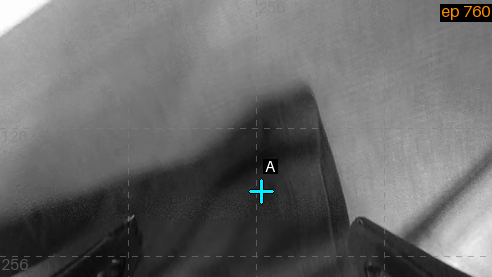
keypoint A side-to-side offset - 12mm to the right.
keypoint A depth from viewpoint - 166mm.
